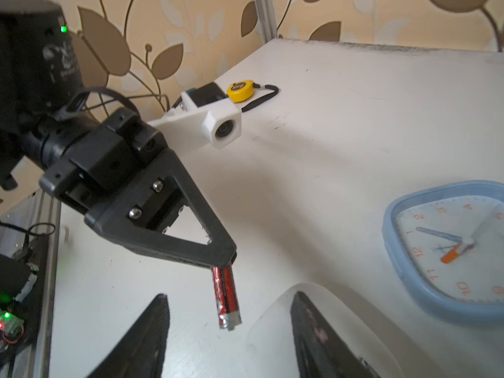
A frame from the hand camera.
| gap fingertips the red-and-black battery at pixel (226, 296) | 0.04 meters |
